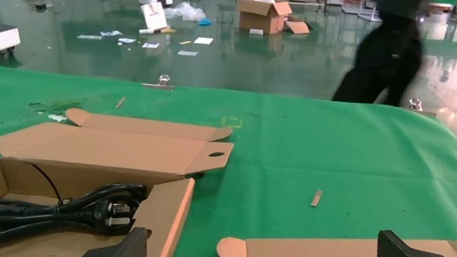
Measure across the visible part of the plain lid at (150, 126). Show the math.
Actual size ≈ 29.4 cm
Edge pixels: (66, 116), (228, 136)
Size in pixels = √((228 − 66)² + (136 − 116)²) = 163 px
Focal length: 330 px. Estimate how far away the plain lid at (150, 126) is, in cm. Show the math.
Depth = focal length × actual size / size in pixels = 330 × 29.4 / 163 = 59.5 cm
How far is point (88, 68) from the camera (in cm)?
287.2
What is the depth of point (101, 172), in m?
0.395
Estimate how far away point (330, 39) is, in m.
4.234
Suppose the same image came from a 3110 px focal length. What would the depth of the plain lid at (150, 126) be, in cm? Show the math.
Depth = focal length × actual size / size in pixels = 3110 × 29.4 / 163 = 560.9 cm
